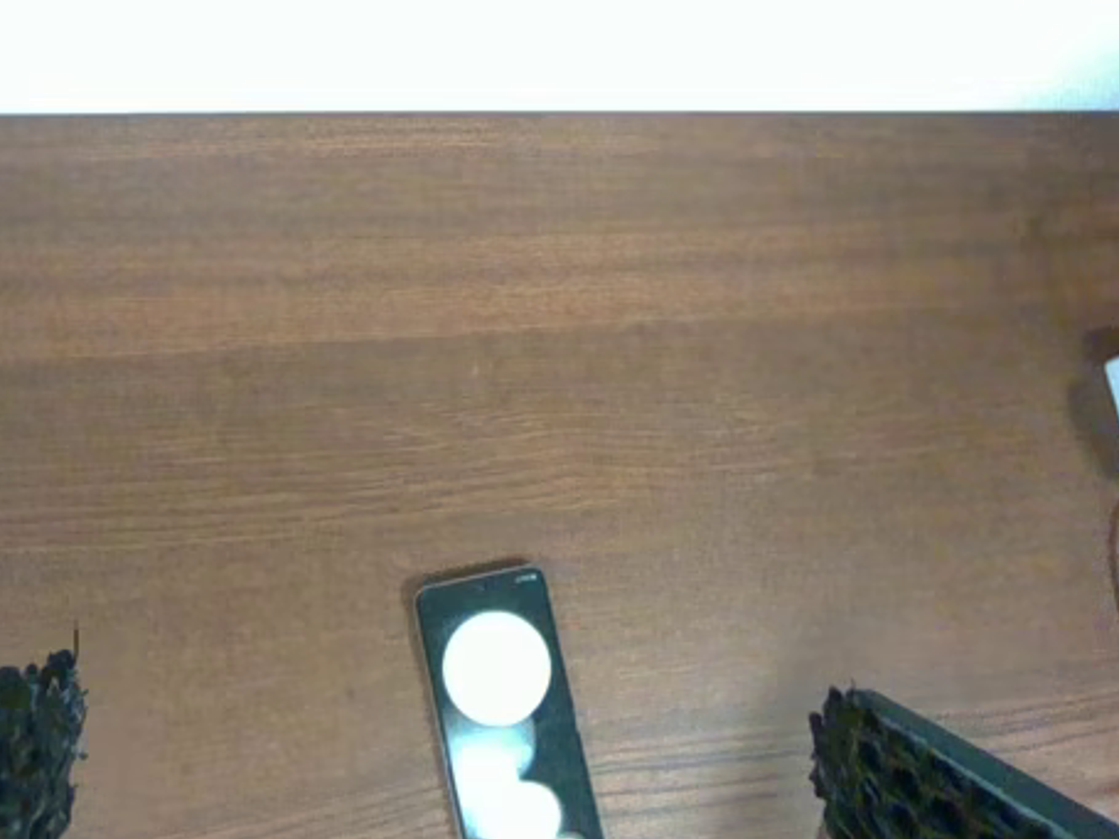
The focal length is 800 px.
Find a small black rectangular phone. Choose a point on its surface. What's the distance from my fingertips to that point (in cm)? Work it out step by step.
Where the fingertips would meet: at (455, 727), depth ~ 9.5 cm
Small black rectangular phone: at (525, 810), depth ~ 40.3 cm
Forward = object depth - fingertip depth = 40.3 - 9.5 = 30.8 cm
Right of the fingertips ~ 3.2 cm
Down from the fingertips ~ 15.2 cm
Total distance = sqrt(forward**2 + right**2 + down**2) = sqrt(30.8**2 + 3.2**2 + 15.2**2) = 34.5 cm
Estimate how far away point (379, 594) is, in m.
0.42
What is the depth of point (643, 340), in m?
0.48
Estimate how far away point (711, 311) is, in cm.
49.8
